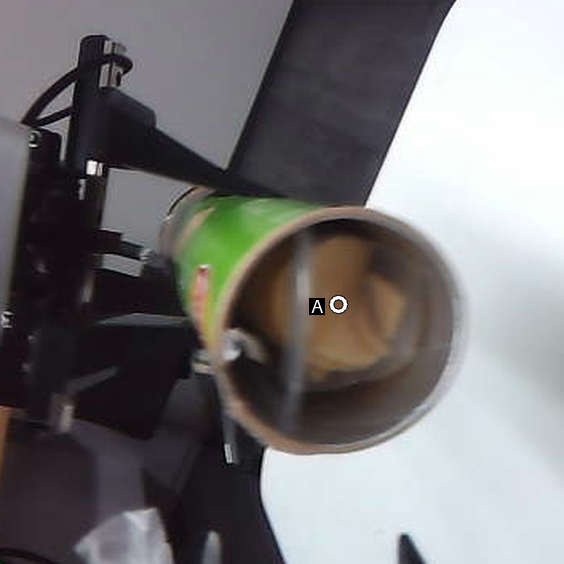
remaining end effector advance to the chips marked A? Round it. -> roughly 11 centimeters
